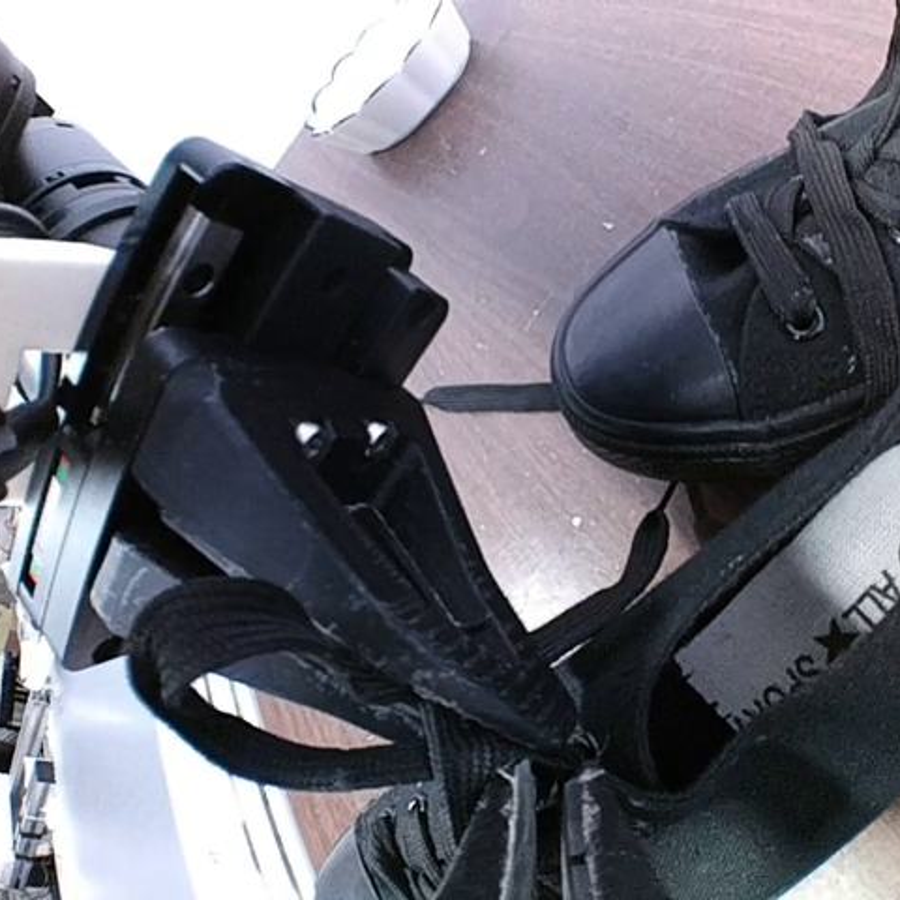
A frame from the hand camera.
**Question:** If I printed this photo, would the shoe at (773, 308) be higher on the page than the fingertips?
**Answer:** yes

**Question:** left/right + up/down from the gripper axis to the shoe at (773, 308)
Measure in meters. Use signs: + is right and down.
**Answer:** 0.049, -0.062

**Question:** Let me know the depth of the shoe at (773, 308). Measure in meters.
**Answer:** 0.130

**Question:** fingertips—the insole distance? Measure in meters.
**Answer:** 0.075

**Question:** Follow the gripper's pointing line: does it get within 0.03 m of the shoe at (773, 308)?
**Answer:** no

